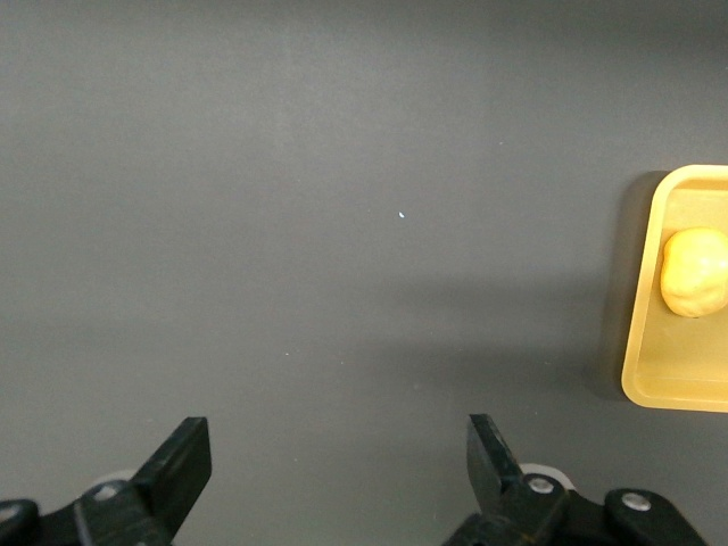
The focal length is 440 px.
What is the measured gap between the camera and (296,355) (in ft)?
1.755

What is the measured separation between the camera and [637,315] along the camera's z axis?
18.75 inches

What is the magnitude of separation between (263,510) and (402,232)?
41.5cm

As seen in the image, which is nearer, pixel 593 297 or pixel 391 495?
pixel 593 297

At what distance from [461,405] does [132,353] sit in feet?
1.355

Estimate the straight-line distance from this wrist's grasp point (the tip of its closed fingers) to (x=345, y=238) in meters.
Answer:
0.352

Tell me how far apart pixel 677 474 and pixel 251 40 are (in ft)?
2.321

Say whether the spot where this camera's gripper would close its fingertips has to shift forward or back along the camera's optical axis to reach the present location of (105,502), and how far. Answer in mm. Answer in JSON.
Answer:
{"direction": "back", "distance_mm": 63}

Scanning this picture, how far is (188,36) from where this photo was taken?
1.519 feet

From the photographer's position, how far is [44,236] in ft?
1.712

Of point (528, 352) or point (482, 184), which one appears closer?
point (482, 184)

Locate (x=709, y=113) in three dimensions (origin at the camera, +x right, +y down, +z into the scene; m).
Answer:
(0.349, -0.168, 0.447)

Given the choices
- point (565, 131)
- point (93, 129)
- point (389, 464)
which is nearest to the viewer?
point (565, 131)

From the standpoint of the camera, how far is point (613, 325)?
50.2 cm

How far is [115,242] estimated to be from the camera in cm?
51.8

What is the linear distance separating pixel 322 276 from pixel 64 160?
0.324m

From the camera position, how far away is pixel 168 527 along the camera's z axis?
124mm

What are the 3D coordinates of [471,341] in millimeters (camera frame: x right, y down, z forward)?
(122, 75, 517)

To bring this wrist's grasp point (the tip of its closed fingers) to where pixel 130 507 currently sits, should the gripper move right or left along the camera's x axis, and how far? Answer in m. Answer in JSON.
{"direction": "left", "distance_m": 0.043}

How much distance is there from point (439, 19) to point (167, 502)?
47.6cm

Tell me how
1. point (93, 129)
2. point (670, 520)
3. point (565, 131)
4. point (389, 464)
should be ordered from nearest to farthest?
point (670, 520) → point (565, 131) → point (93, 129) → point (389, 464)

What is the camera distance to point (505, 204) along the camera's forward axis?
480 millimetres

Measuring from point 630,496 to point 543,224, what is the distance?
41.9 centimetres

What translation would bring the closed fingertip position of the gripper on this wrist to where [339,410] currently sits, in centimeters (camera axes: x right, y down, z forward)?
(-2.4, 10.2, 38.4)

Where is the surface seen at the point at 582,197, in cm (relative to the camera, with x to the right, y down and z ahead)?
(23.2, -8.7, 47.3)

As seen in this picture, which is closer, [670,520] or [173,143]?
[670,520]

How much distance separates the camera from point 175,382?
554mm
